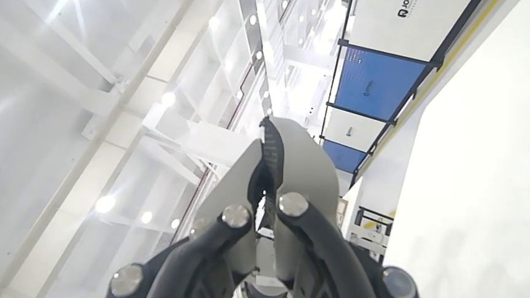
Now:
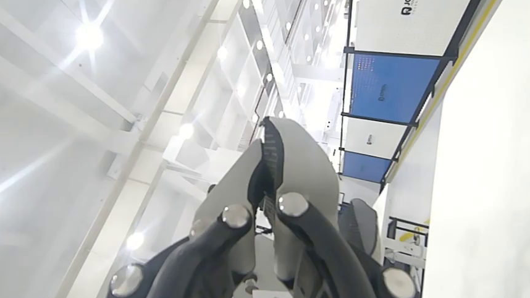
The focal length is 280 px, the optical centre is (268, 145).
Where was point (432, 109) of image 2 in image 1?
[411, 110]
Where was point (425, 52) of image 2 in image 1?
[413, 55]
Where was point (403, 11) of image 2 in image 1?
[399, 13]
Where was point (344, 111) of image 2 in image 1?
[330, 101]
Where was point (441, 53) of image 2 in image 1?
[427, 59]
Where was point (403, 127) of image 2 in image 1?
[382, 124]
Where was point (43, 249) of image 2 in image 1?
[7, 203]
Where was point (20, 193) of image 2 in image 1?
out of view
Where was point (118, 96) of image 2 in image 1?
[100, 53]
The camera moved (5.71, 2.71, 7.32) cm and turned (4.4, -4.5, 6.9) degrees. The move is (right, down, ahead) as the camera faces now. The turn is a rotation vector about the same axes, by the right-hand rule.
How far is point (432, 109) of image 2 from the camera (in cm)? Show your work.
Same point in image 1: (411, 110)
Lens distortion: small
With the camera's turn undone = (411, 110) rotated by (-4.4, 4.5, -6.9) degrees = (434, 112)
Parallax in y = 112 - 109 = 3 px, too small to triangulate
Depth: about 314.1 cm
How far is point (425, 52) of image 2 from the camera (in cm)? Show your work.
Same point in image 1: (413, 55)
Lens distortion: small
With the camera's turn undone = (413, 55) rotated by (-4.4, 4.5, -6.9) degrees = (427, 57)
Parallax in y = 57 - 52 = 5 px, too small to triangulate
Depth: about 276.5 cm
